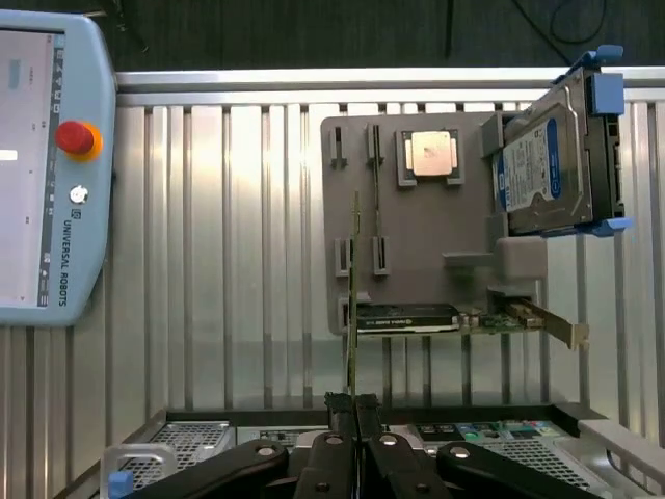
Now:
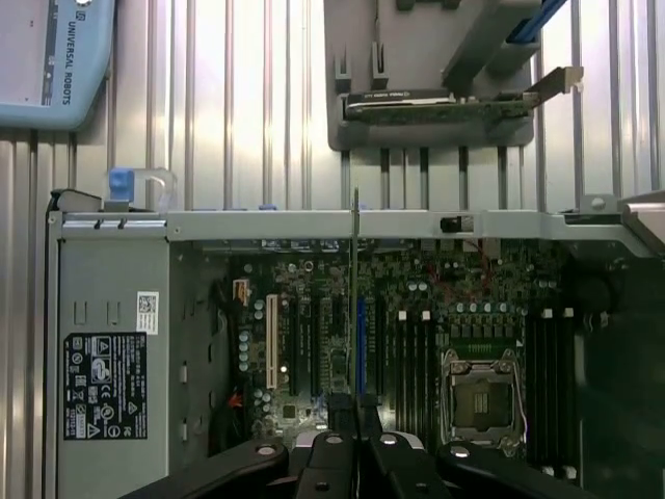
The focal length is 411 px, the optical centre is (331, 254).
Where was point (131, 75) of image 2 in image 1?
[128, 259]
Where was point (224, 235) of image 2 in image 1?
out of view
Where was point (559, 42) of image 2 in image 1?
hidden
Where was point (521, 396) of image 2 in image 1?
out of view
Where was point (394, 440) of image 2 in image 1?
on the gripper
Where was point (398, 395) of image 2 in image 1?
out of view
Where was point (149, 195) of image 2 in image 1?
[147, 387]
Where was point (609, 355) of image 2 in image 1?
out of view
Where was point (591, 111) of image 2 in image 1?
[595, 291]
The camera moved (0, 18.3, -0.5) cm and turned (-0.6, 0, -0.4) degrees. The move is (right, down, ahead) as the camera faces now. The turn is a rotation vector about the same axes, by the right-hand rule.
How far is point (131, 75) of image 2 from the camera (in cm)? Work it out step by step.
In image 1: (128, 259)
Lens distortion: small
Without the rotation = (128, 259) rotated by (0.6, 0, 0.4) degrees = (128, 253)
Disparity in y = 253 - 75 = 178 px
Pixels from centre = 253 - 254 = -1 px
Depth = (focal length · move down - pixels from centre · move ahead) / disparity = (411 · 18.3 - (-1) · (-0.5)) / 178 = (7521.3 - 0.5) / 178 = 7520.8 / 178 = 42.3 cm
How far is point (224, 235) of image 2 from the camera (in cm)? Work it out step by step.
In image 1: out of view, so can't triangulate
Depth ≈ 24.3 cm
